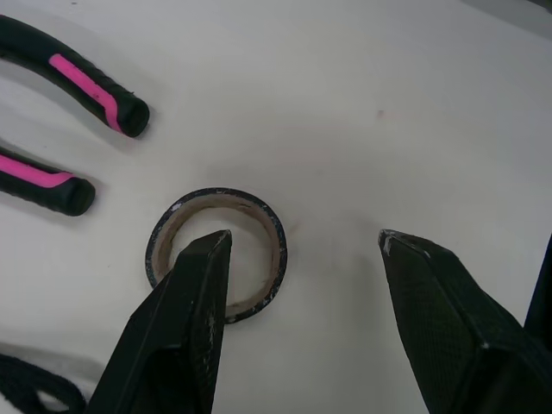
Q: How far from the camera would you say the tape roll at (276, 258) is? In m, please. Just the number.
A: 0.109
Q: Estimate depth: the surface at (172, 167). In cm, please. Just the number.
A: 11.6
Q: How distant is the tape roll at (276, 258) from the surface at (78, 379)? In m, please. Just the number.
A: 0.071
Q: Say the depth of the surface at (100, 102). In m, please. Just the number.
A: 0.107
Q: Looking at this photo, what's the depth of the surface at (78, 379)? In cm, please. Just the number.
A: 10.3
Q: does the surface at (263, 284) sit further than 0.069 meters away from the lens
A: yes
